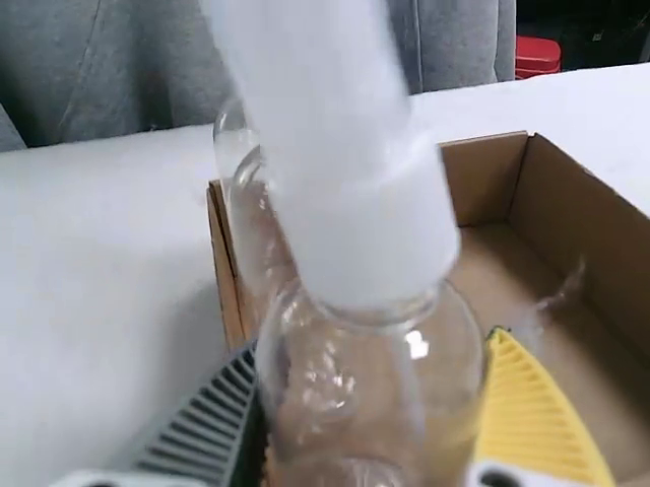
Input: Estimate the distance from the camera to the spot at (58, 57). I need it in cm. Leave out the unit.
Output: 33.2
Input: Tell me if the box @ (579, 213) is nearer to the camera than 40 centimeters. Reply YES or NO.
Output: YES.
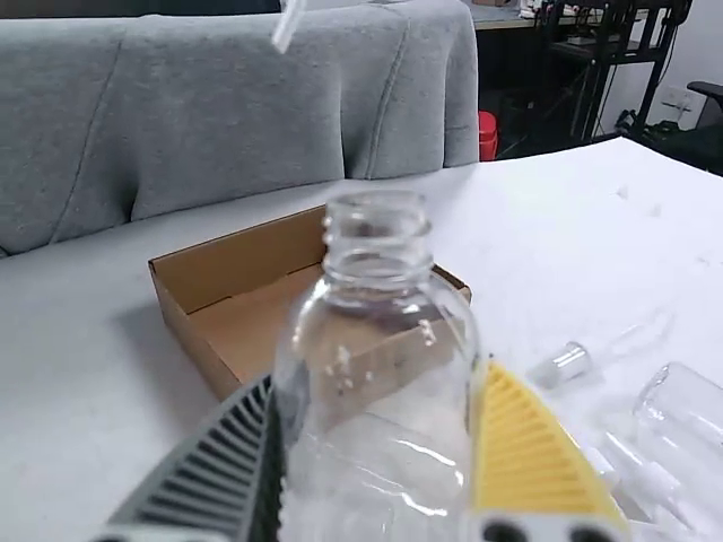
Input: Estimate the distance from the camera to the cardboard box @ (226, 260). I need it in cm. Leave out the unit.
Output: 36.3
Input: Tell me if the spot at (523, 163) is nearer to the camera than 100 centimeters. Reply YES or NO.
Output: YES.
